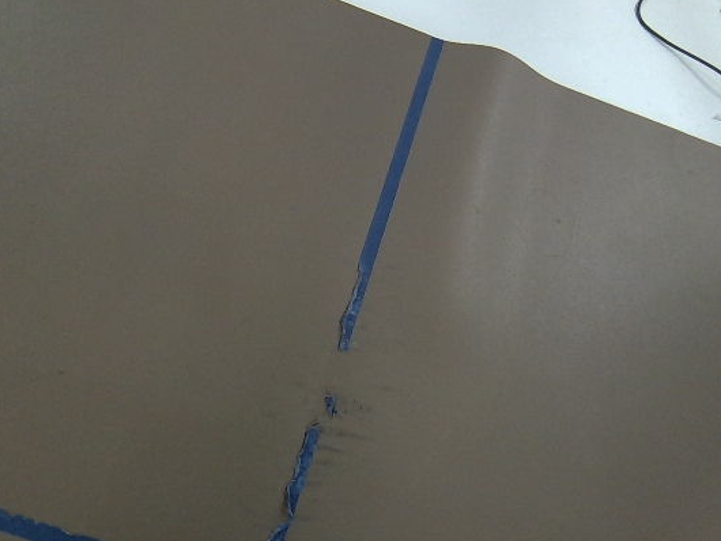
Are the camera and point 506,114 separated by more than 90 centimeters?
no
Which is the more faraway one, point 675,114 or point 695,488?
point 675,114
60 centimeters — is point 79,185 closer than that to the camera?
yes
camera to point 328,37 distance pls
47.1 centimeters
Give me the depth of point 358,305.
39.9 centimeters
How much distance separates the camera from point 332,241?
41.2 centimeters
